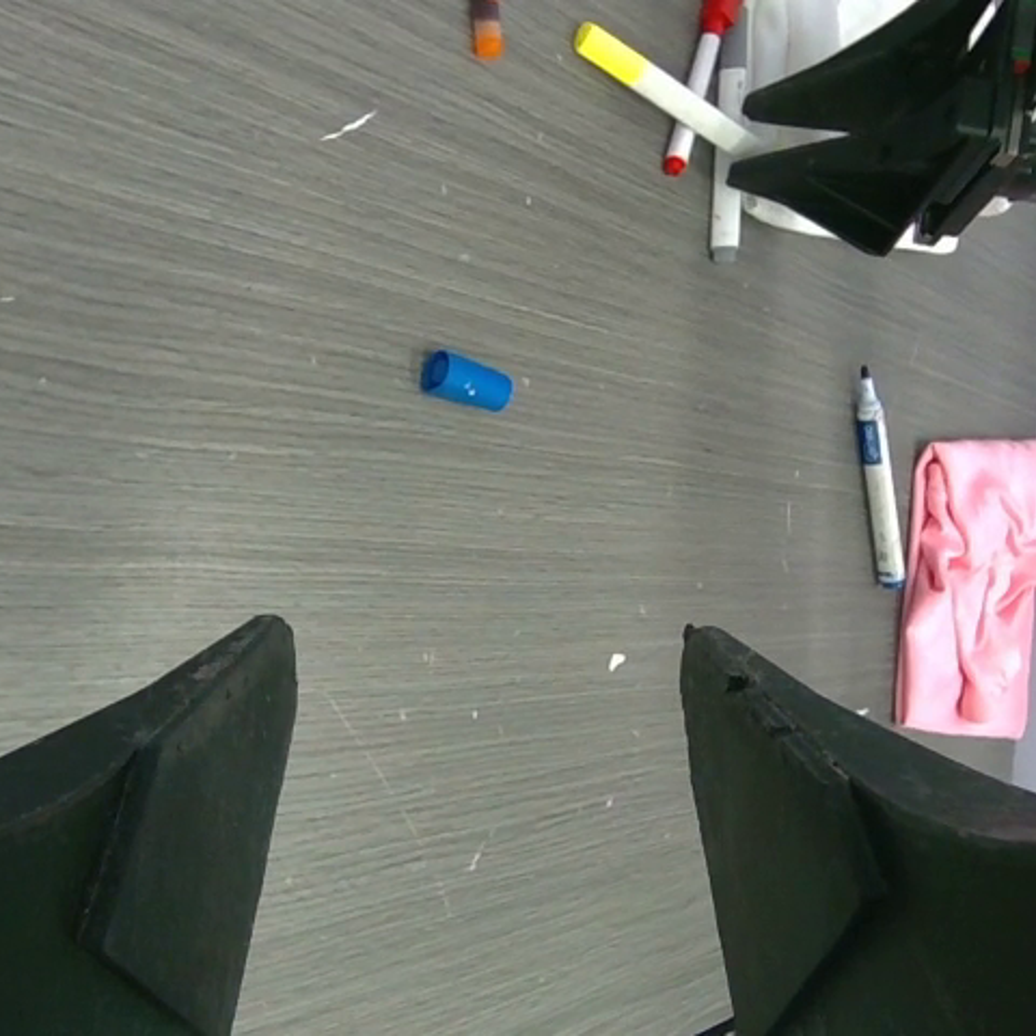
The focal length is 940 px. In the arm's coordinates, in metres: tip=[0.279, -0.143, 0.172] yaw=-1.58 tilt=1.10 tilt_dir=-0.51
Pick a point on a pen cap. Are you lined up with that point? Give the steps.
Pen cap: pixel (465, 383)
Going straight down, the gripper lands at: (111, 594)
Gap right in the picture ≈ 0.115 m
Gap up in the picture ≈ 0.071 m
Picture right, in the arm's axes = (cos(yaw), sin(yaw)) = (cos(-1.58), sin(-1.58)) = (-0.009, -1.000)
Picture up, in the arm's axes = (-sin(yaw), cos(yaw)) = (1.000, -0.009)
Move = gap right × picture right + gap up × picture up = 0.115 × (-0.009, -1.000) + 0.071 × (1.000, -0.009) = (0.070, -0.116) m
Goal = tip + move = (0.279, -0.143) + (0.070, -0.116) = (0.349, -0.259) m
Distance to move = √(0.070² + (-0.116)²) = 0.135 m
Lined up (within 0.02 m)? 0.135 ≥ 0.02, so no
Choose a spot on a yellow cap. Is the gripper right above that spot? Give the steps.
Yellow cap: pixel (605, 52)
Going straight down, the gripper lands at: (111, 594)
Gap right in the picture ≈ 0.189 m
Gap up in the picture ≈ 0.216 m
Picture right, in the arm's axes = (cos(yaw), sin(yaw)) = (cos(-1.58), sin(-1.58)) = (-0.009, -1.000)
Picture up, in the arm's axes = (-sin(yaw), cos(yaw)) = (1.000, -0.009)
Move = gap right × picture right + gap up × picture up = 0.189 × (-0.009, -1.000) + 0.216 × (1.000, -0.009) = (0.214, -0.191) m
Goal = tip + move = (0.279, -0.143) + (0.214, -0.191) = (0.493, -0.334) m
Distance to move = √(0.214² + (-0.191)²) = 0.287 m
Lined up (within 0.02 m)? 0.287 ≥ 0.02, so no
